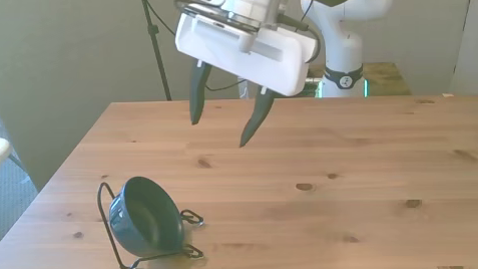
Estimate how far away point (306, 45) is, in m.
0.50
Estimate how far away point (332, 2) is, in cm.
56.4
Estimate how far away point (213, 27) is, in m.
0.54
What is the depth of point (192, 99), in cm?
57.5
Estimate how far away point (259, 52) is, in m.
0.51
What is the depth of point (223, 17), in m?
0.53
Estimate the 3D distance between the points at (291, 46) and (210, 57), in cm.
12.1
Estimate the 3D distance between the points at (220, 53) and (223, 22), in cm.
4.1
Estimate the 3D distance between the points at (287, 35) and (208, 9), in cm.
11.4
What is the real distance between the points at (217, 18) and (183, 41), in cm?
6.8
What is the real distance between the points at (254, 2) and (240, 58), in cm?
7.8
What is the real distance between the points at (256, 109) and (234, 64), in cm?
6.7
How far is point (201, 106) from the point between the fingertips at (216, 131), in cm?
4.7
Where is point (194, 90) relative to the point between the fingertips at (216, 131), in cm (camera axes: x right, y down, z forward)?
-3.0, -6.0, -0.9
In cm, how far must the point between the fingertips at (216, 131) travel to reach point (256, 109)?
8.2
